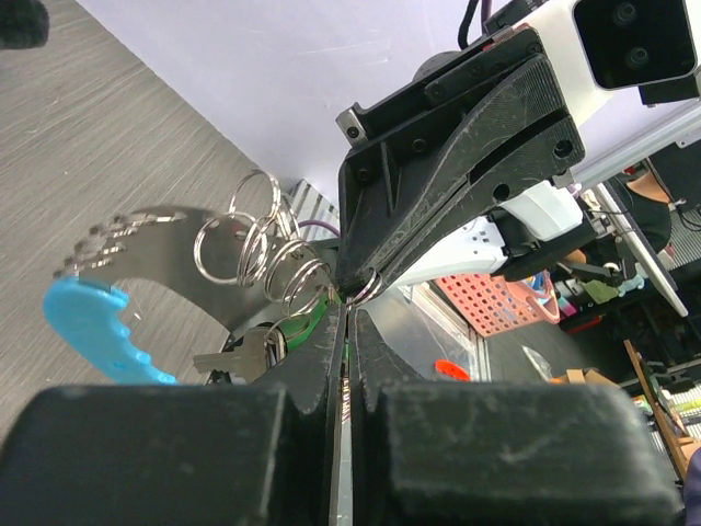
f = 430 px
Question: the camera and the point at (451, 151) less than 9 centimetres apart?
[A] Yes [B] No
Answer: [B]

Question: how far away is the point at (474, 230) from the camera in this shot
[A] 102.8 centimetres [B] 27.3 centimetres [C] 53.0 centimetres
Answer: [C]

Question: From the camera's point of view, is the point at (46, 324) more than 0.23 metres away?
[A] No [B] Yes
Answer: [B]

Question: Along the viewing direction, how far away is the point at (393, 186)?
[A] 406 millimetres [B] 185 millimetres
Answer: [B]

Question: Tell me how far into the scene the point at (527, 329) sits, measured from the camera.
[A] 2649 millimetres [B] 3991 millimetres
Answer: [B]

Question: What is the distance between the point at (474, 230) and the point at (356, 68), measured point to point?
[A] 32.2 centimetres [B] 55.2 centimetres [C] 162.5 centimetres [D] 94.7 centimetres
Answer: [A]

